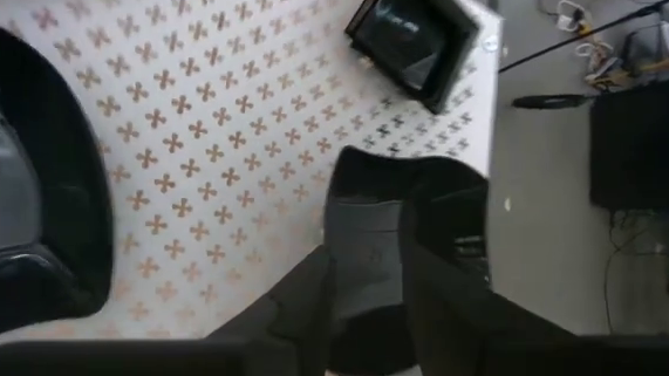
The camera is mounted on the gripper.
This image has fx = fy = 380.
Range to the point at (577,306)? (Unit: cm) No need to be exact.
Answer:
186
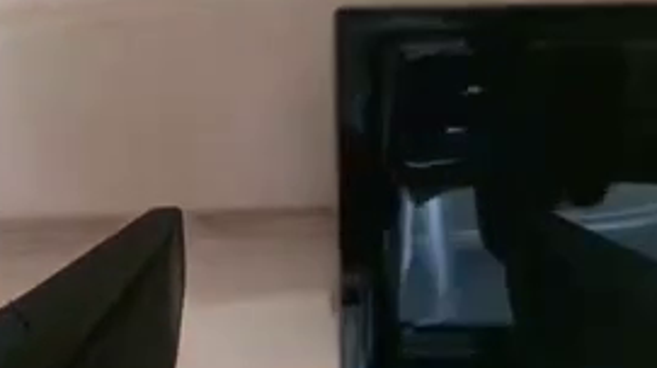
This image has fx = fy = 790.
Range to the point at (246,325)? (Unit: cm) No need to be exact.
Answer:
12
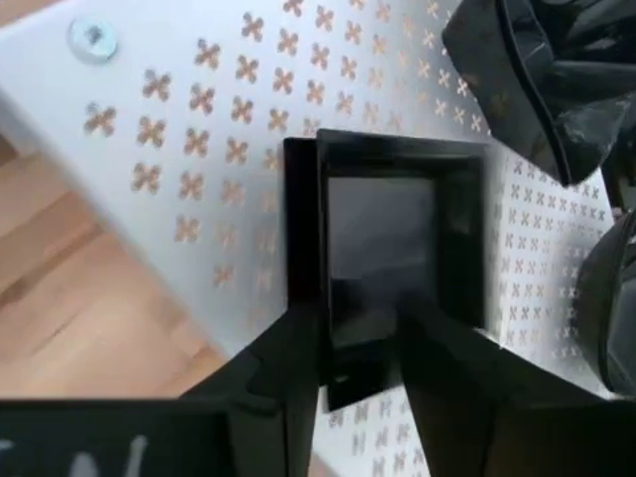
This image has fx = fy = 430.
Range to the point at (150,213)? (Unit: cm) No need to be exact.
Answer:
10
